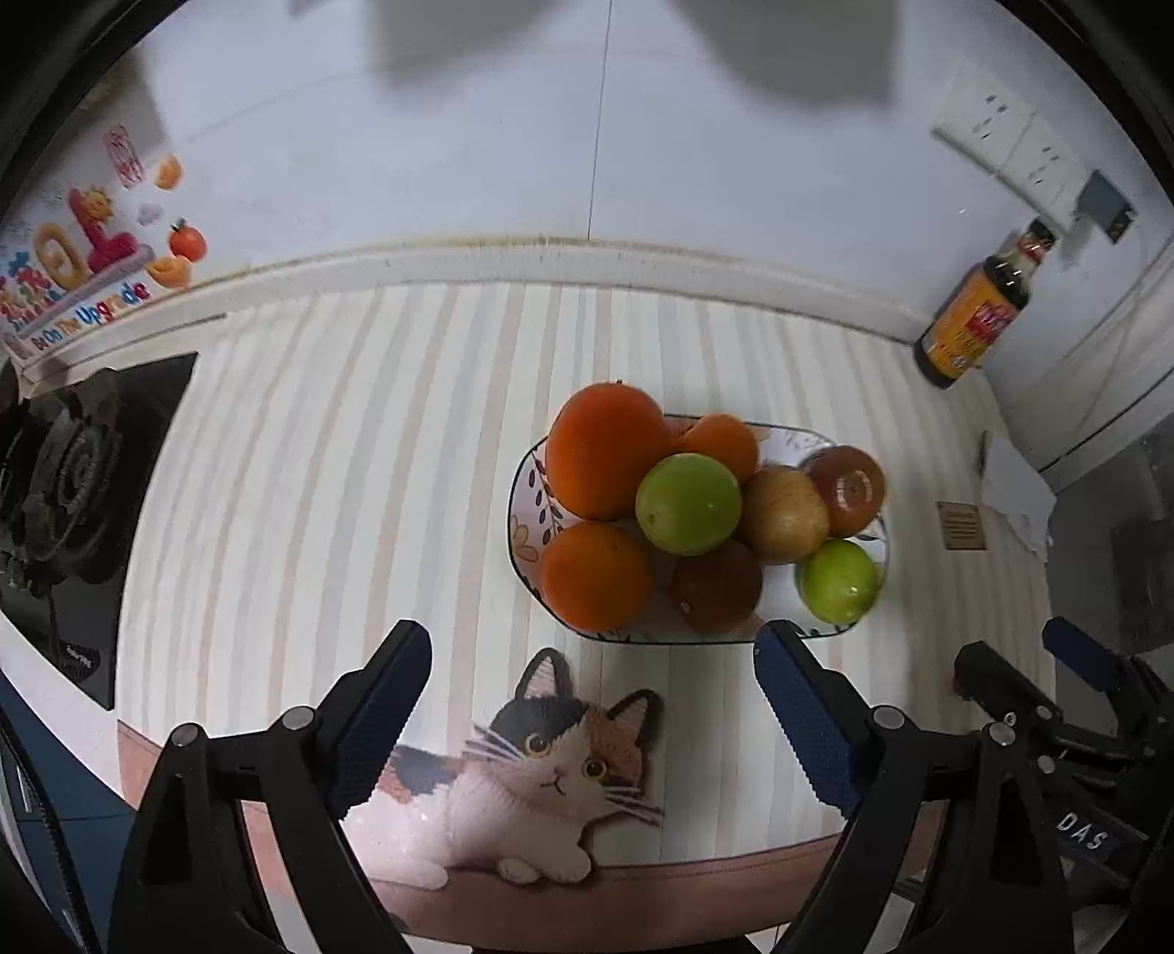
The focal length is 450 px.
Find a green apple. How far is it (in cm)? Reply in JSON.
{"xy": [688, 503], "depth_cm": 21.4}
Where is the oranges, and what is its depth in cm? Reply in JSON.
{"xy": [606, 452], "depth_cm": 24.3}
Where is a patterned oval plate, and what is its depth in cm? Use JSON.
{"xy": [525, 544], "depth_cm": 27.2}
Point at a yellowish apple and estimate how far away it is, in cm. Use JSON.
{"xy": [782, 514], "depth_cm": 24.7}
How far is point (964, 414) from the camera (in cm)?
38.4
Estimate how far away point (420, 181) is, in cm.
28.6
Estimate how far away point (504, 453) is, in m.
0.32
